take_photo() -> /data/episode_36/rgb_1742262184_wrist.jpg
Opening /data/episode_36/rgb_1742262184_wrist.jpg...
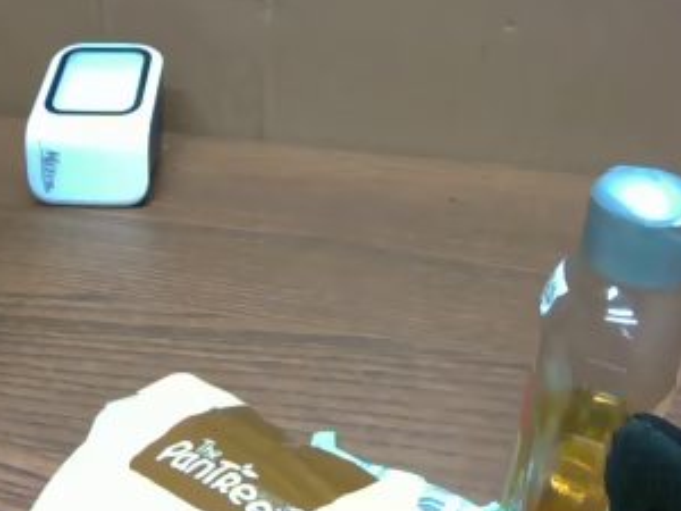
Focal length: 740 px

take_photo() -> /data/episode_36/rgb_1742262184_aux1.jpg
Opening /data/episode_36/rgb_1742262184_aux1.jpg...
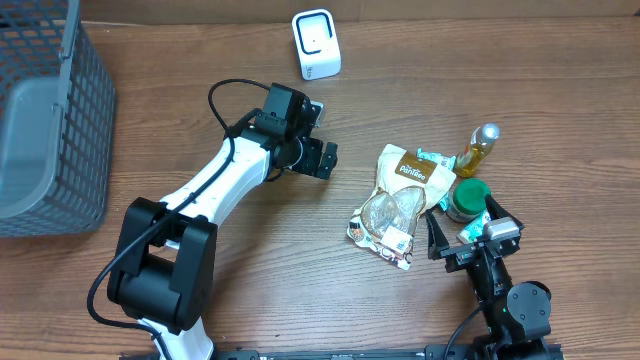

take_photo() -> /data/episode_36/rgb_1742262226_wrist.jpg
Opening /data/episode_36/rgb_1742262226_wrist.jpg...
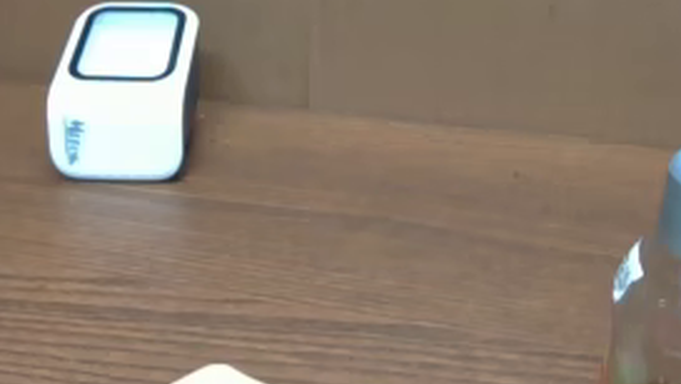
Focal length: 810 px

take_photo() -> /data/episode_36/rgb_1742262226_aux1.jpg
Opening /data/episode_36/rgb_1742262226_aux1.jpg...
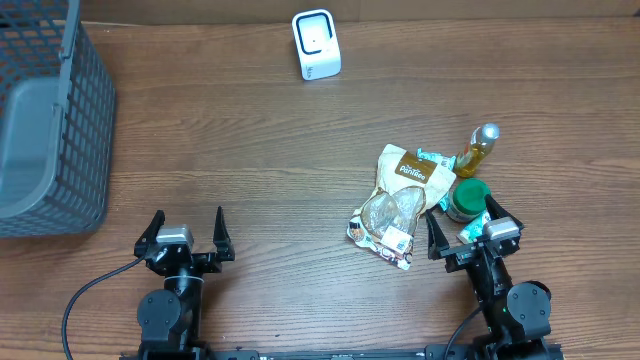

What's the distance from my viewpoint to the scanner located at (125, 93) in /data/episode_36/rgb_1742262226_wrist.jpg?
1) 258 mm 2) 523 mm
2
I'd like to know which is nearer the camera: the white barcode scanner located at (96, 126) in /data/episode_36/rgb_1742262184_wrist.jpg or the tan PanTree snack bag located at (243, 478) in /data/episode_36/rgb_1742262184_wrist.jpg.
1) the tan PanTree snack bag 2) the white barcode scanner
1
